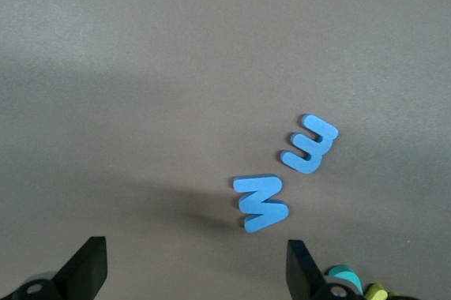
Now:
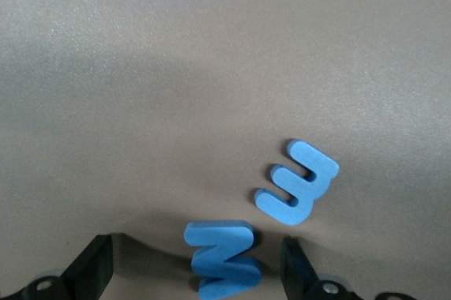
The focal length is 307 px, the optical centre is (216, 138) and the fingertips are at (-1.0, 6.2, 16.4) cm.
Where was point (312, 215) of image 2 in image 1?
[321, 166]
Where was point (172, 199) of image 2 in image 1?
[215, 162]
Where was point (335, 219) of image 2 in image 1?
[337, 168]
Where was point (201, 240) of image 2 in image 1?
[245, 188]
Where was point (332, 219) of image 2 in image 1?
[335, 168]
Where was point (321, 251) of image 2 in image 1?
[329, 191]
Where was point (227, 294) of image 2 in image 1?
[265, 225]
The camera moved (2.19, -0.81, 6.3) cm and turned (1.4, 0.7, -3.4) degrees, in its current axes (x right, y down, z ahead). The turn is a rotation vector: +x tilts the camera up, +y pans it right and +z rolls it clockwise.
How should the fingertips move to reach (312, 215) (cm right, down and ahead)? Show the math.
In image 1: (321, 166)
Lens distortion: small
Without the rotation = (321, 166) rotated by (-1.4, -0.7, 3.4) degrees = (315, 180)
Disparity in y = 180 - 215 = -35 px
Pixels from centre = 180 - 138 = 42 px
Depth = (focal length * move down - pixels from centre * move ahead) / disparity = (307 * (-0.81) - 42 * 6.3) / (-35) = (-248.67 - 264.6) / (-35) = -513.27 / (-35) = 14.7 cm
Right of the camera = (x - centre x) * depth / focal length = (312 - 216) * 14.7 / 307 = 4.6 cm
Down from the camera = (y - centre y) * depth / focal length = (215 - 138) * 14.7 / 307 = 3.7 cm
Offset = (right, down, depth) - fingertips = (4.6, 3.7, 14.7) - (-1.0, 6.2, 16.4) = (5.6, -2.5, -1.7) cm
If I closed now, would that point be between the fingertips? no
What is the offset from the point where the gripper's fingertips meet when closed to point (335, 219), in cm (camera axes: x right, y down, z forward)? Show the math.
In image 1: (337, 168)
Lens distortion: small
Without the rotation = (337, 168) rotated by (-1.4, -0.7, 3.4) degrees = (331, 182)
Disparity in y = 182 - 219 = -37 px
Pixels from centre = 182 - 138 = 44 px
Depth = (focal length * move down - pixels from centre * move ahead) / disparity = (307 * (-0.81) - 44 * 6.3) / (-37) = (-248.67 - 277.2) / (-37) = -525.87 / (-37) = 14.2 cm
Right of the camera = (x - centre x) * depth / focal length = (335 - 216) * 14.2 / 307 = 5.5 cm
Down from the camera = (y - centre y) * depth / focal length = (219 - 138) * 14.2 / 307 = 3.7 cm
Offset = (right, down, depth) - fingertips = (5.5, 3.7, 14.2) - (-1.0, 6.2, 16.4) = (6.5, -2.5, -2.2) cm
If I closed now, would that point be between the fingertips? no
